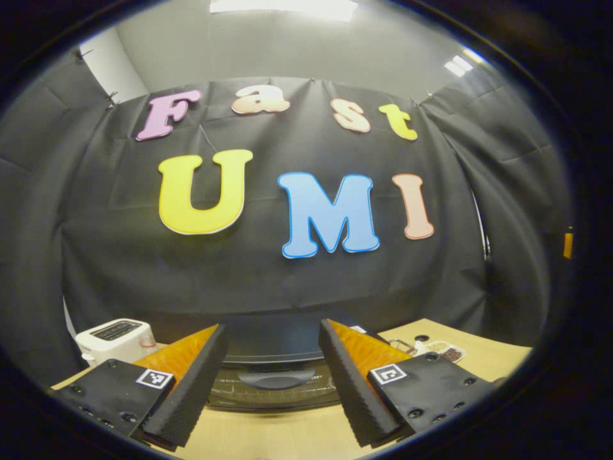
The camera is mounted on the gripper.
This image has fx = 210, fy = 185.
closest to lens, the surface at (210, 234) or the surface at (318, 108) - the surface at (210, 234)
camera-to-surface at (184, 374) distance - 0.06 m
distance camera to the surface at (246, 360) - 0.26 m
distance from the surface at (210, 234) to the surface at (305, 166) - 0.44 m
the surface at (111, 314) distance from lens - 0.43 m
